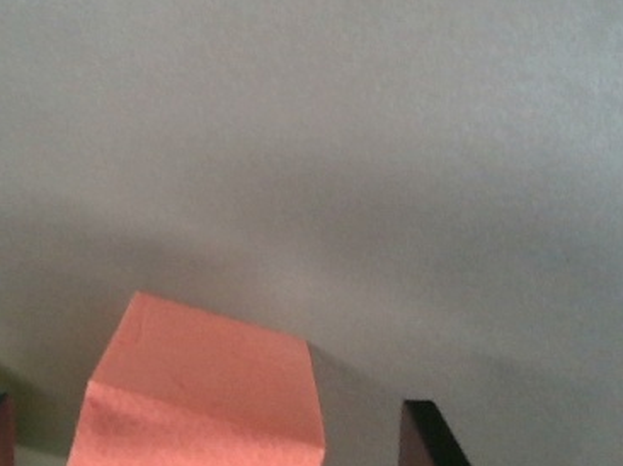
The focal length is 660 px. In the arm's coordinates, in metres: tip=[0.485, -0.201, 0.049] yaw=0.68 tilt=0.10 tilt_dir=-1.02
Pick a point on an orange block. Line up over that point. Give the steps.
Orange block: at (196, 458)
Spot straight below the gripper: (207, 433)
Offset right in the picture ≈ -0.003 m
Offset up in the picture ≈ -0.004 m
Picture right, in the arm's axes = (cos(yaw), sin(yaw)) = (cos(0.68), sin(0.68)) = (0.778, 0.629)
Picture up, in the arm's axes = (-sin(yaw), cos(yaw)) = (-0.629, 0.778)
Move = offset right × picture right + offset up × picture up = -0.003 × (0.778, 0.629) + (-0.004) × (-0.629, 0.778) = (0.000, -0.005) m
Goal = tip + move = (0.485, -0.201) + (0.000, -0.005) = (0.485, -0.206) m
Distance to move = √(0.000² + (-0.005)²) = 0.005 m
Lined up before moving (within 0.02 m)? 0.005 < 0.02, so yes
